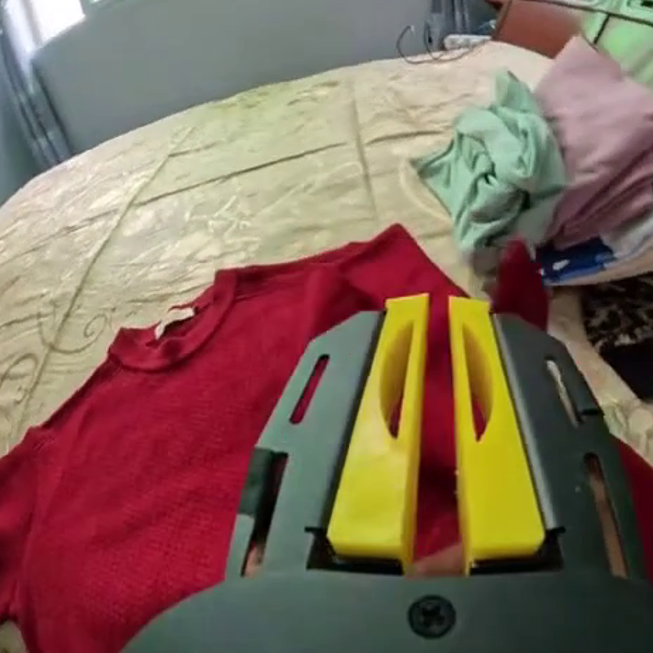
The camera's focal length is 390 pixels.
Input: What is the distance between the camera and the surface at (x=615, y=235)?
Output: Roughly 30.5 centimeters
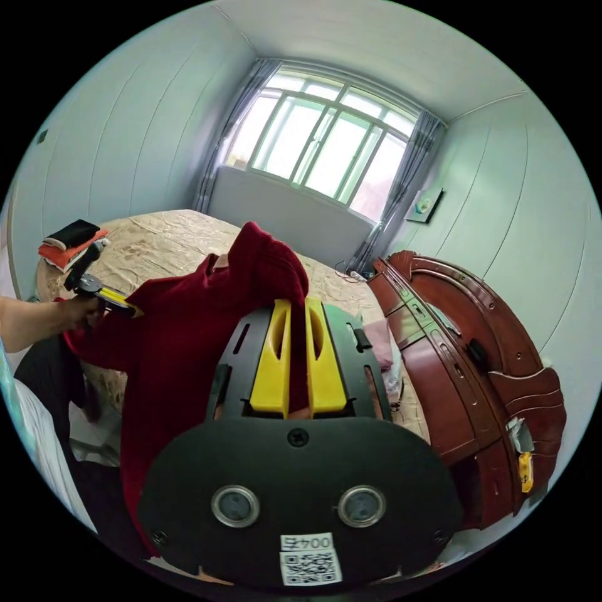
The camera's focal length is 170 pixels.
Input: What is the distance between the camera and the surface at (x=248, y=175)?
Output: Roughly 190.4 centimeters
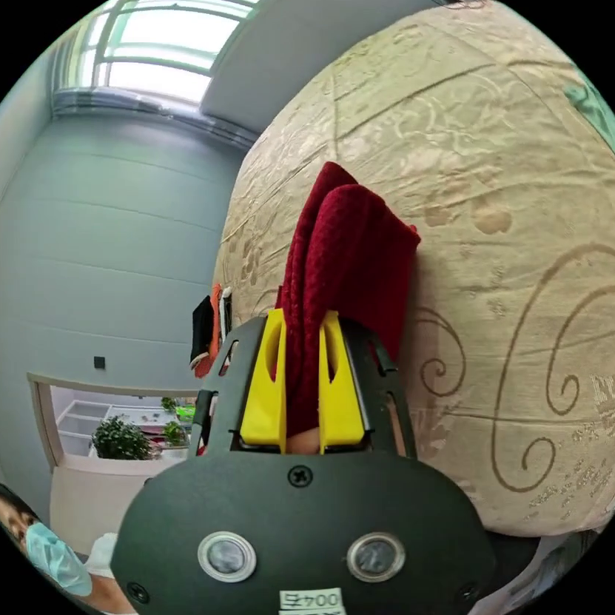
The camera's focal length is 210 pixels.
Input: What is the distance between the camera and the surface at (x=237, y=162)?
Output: Roughly 194.5 centimeters
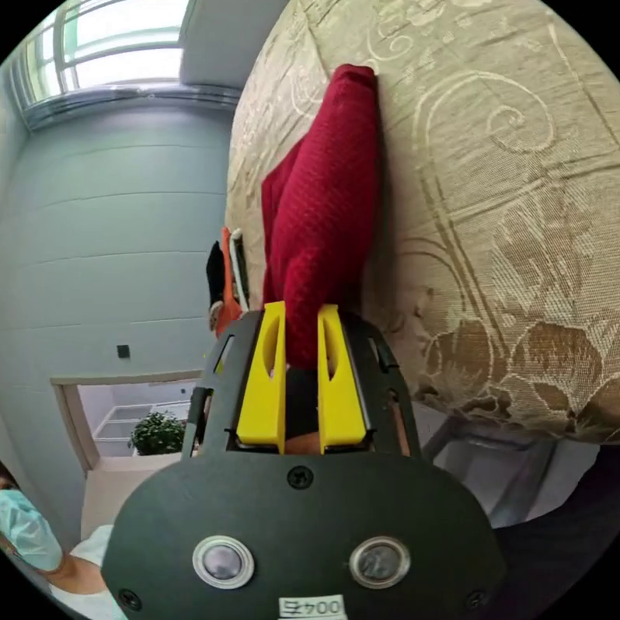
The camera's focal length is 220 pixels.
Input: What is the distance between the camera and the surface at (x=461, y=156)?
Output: Roughly 13.2 centimeters
